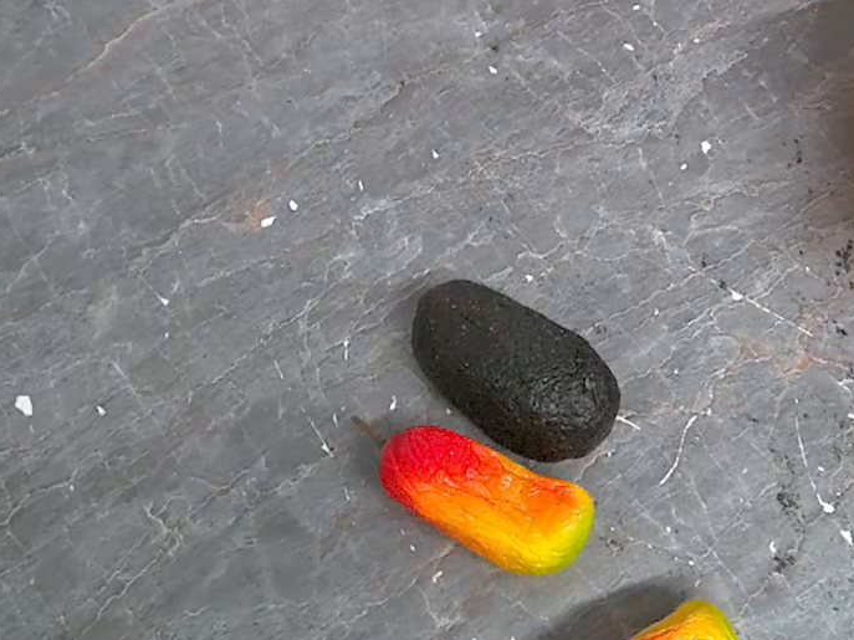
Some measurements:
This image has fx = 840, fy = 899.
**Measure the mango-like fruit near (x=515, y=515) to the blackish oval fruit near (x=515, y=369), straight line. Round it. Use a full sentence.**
The straight-line distance between the mango-like fruit near (x=515, y=515) and the blackish oval fruit near (x=515, y=369) is 5 cm.

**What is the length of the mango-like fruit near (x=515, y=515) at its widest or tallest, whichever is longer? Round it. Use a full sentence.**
A ruler laid along the mango-like fruit near (x=515, y=515) would read about 8 cm.

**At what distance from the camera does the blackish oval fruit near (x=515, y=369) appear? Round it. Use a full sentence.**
From where the picture was taken, the blackish oval fruit near (x=515, y=369) is about 32 cm away.

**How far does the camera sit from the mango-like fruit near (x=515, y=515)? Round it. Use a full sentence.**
From the viewpoint of this photo, the mango-like fruit near (x=515, y=515) is 31 cm away.

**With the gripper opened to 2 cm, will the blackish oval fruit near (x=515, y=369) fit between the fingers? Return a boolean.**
False

